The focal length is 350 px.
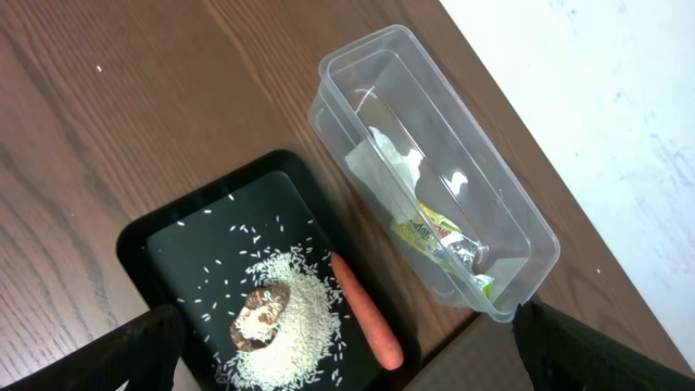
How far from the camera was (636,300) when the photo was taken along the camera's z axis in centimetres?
57.6

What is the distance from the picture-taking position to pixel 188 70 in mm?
392

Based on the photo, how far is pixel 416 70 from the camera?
41.1 cm

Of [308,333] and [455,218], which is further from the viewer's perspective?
[455,218]

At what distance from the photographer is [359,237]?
0.417 m

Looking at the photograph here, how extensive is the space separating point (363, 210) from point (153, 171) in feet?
0.755

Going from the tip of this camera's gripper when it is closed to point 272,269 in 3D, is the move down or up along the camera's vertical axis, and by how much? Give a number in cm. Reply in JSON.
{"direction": "down", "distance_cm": 4.3}

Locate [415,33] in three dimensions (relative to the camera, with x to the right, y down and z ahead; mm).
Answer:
(101, -252, 543)

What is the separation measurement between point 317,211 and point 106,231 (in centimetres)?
20.4

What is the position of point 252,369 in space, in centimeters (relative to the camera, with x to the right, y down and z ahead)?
(-9.4, 16.8, 33.9)

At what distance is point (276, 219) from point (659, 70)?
0.484 m

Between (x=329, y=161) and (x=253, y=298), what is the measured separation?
0.180 m

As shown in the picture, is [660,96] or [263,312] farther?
[660,96]

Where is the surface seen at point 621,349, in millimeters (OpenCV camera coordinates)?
(52, 29, 67)

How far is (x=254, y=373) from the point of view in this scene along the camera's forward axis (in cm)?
33.9

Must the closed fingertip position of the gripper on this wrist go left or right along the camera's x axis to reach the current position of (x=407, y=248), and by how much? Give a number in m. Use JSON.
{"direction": "right", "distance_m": 0.068}

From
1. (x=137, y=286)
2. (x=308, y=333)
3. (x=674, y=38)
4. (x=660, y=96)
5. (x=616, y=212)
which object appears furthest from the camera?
(x=616, y=212)

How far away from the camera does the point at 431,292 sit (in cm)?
43.0

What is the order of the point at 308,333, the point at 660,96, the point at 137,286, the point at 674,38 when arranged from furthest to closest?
1. the point at 660,96
2. the point at 674,38
3. the point at 308,333
4. the point at 137,286

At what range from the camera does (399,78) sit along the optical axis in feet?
1.430

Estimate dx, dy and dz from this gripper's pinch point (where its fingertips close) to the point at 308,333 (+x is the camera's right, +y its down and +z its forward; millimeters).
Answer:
(-41, 108, 267)

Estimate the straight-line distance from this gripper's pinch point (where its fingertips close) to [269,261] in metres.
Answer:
0.291

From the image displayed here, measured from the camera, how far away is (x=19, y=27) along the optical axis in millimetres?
340

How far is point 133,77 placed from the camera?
36.8 cm

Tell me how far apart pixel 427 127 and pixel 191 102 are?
279 millimetres

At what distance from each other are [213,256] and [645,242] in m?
0.614
